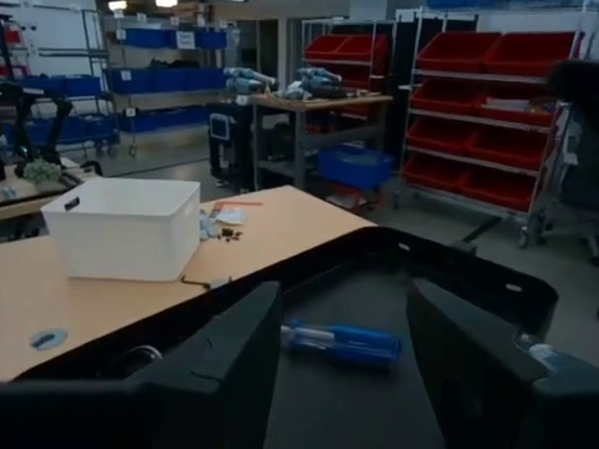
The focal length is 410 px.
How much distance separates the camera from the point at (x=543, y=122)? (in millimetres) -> about 2925 mm
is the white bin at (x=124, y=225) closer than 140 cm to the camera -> yep
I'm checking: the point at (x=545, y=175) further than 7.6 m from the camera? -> nope
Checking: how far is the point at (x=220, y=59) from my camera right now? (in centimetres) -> about 567.0 cm
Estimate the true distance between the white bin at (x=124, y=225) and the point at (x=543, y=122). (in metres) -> about 3.016 m
